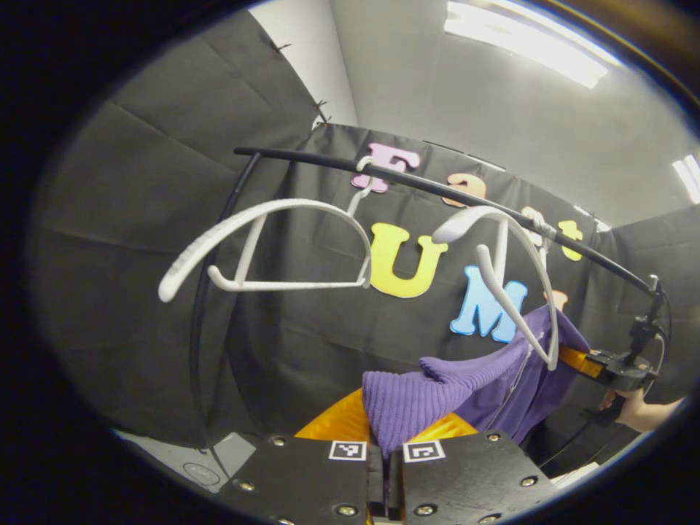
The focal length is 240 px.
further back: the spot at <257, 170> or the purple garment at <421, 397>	The spot at <257, 170>
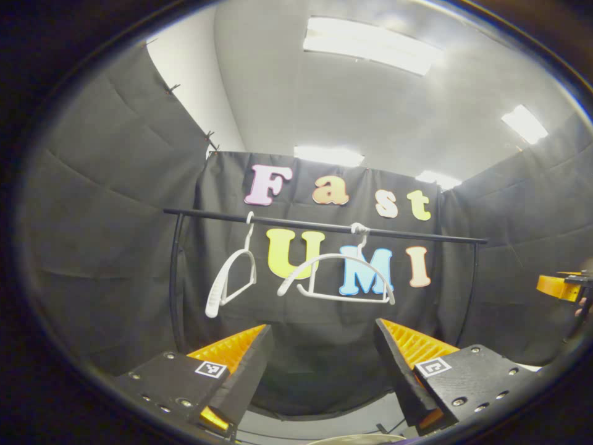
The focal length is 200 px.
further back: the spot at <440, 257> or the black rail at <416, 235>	The spot at <440, 257>
